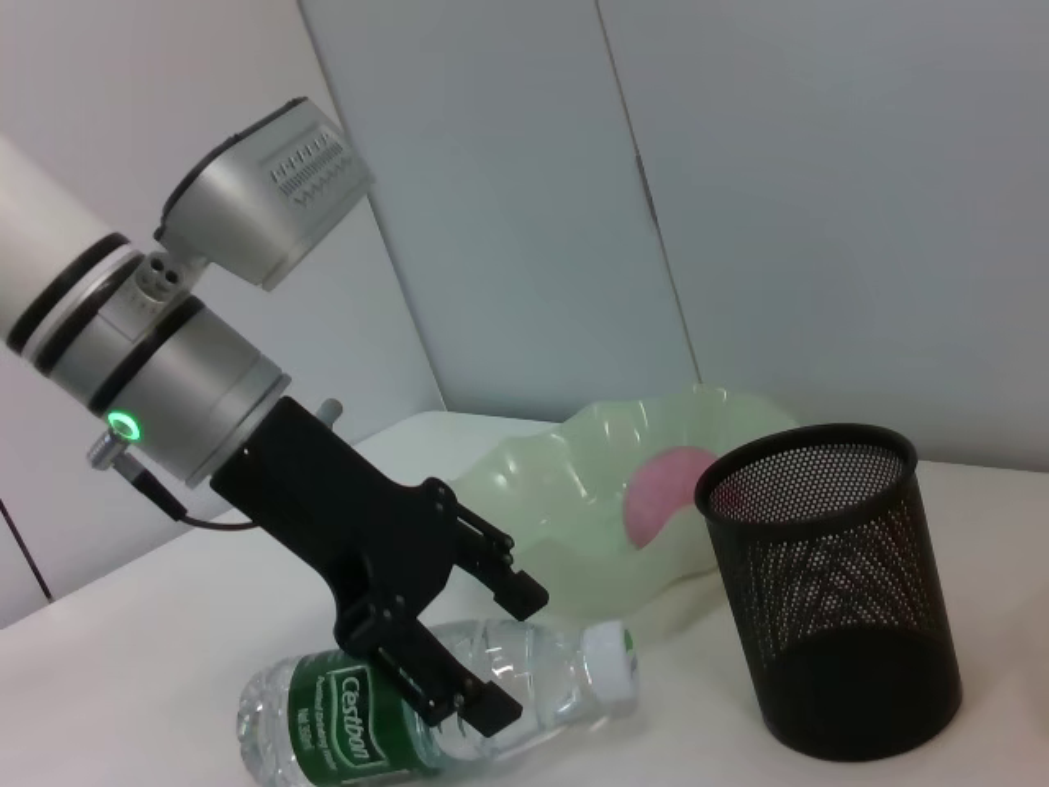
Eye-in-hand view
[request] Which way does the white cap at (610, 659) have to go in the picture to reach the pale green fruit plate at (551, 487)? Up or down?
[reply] up
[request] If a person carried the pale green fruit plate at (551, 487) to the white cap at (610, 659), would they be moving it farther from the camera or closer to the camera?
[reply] closer
